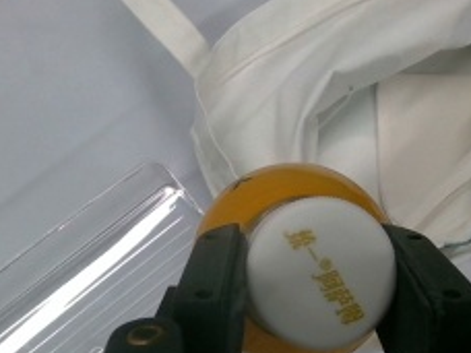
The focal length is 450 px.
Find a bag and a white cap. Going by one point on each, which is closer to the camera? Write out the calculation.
Bag: at (410, 85), depth ≈ 36.8 cm
White cap: at (319, 267), depth ≈ 9.1 cm
Depths: 9.1 < 36.8
Closer: white cap
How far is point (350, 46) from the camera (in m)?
0.28
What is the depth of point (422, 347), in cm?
8.0
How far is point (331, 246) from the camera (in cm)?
9.2
